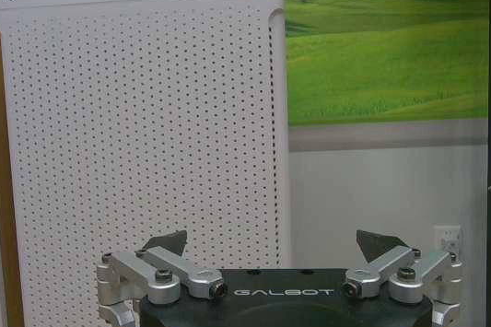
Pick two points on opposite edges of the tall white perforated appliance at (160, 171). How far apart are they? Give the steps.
True size ≈ 55.2 cm
Edge pixels: (13, 182), (288, 162)
Apparent size = sqrt((288 - 13)^2 + (182 - 162)^2) = 276 px
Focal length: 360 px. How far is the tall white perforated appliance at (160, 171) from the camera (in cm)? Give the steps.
Distance = focal length * true size / apparent size = 360 * 55.2 / 276 = 72.0 cm
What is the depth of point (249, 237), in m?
0.69
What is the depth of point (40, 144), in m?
0.71
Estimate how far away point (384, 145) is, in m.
1.17
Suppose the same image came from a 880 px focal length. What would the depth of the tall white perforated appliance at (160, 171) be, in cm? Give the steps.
Distance = focal length * true size / apparent size = 880 * 55.2 / 276 = 176.0 cm
